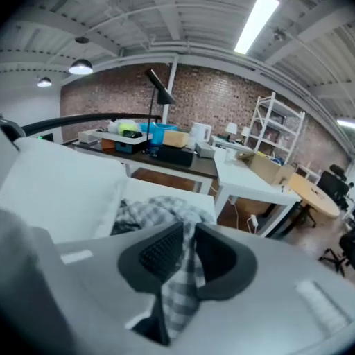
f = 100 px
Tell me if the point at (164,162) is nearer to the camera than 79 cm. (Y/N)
Y.

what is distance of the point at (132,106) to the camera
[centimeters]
251.9 cm.

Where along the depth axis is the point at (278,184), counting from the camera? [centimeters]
52.7 cm.

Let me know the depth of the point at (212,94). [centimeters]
196.0 cm.

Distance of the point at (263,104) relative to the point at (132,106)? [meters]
3.425 m.

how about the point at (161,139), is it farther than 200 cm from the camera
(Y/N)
N.

